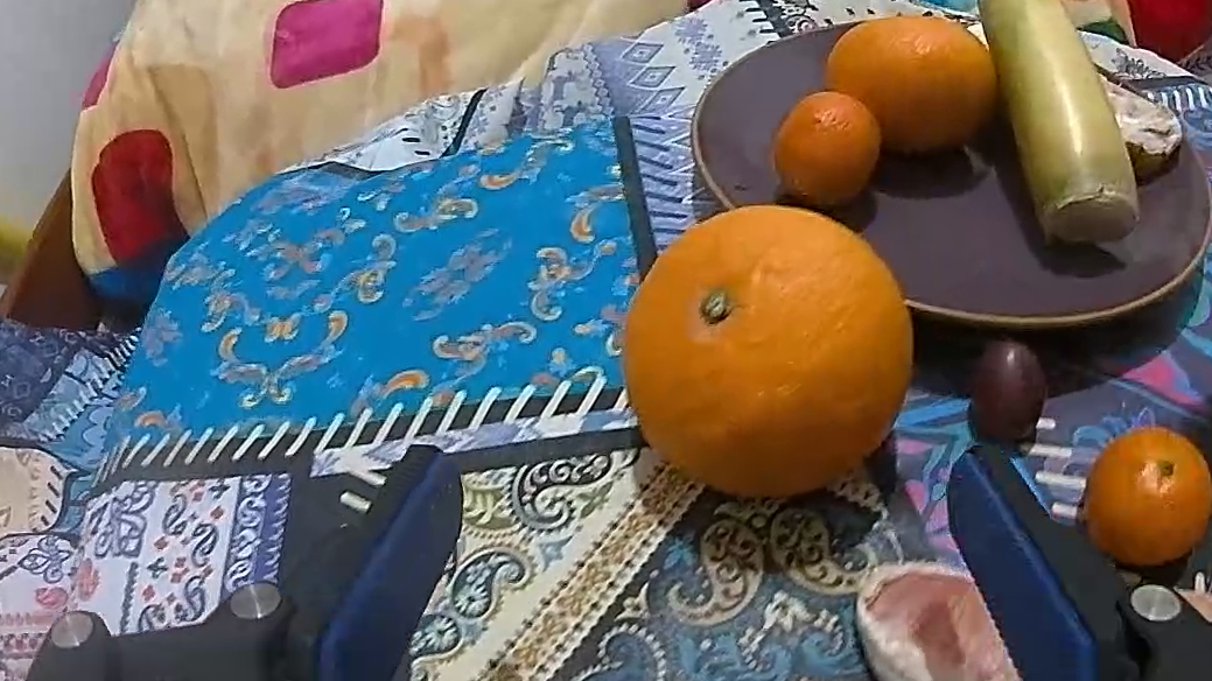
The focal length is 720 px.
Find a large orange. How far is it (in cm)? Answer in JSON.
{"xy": [765, 339], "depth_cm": 14.0}
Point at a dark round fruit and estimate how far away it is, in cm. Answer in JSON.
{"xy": [1006, 387], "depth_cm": 17.0}
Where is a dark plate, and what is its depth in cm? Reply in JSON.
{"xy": [953, 224], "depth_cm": 23.1}
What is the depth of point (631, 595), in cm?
15.2
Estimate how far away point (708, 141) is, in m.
0.25
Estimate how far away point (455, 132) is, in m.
0.41
